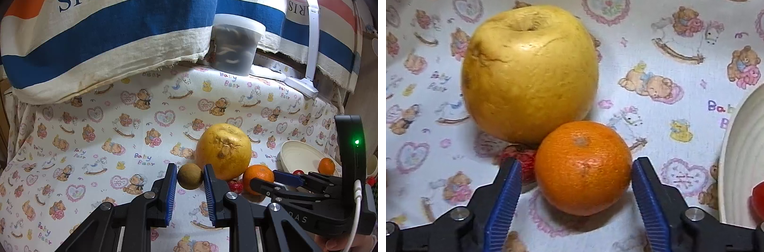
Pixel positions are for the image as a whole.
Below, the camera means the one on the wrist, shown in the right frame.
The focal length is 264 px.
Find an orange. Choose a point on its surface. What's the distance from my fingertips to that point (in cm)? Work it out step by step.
Where the fingertips would meet: pixel (579, 167), depth ≈ 12.9 cm
Orange: pixel (582, 167), depth ≈ 11.3 cm
Ahead = object depth − fingertip depth = 11.3 − 12.9 = -1.6 cm
Right of the fingertips ≈ 0.1 cm
Down from the fingertips ≈ -0.5 cm
Straight-line distance = √(ahead² + right² + down²) = √((-1.6)² + 0.1² + (-0.5)²) = 1.7 cm
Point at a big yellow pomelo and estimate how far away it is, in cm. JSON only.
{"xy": [530, 73], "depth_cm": 13.0}
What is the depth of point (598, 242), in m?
0.123
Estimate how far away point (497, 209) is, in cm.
8.0
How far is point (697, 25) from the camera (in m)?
0.174
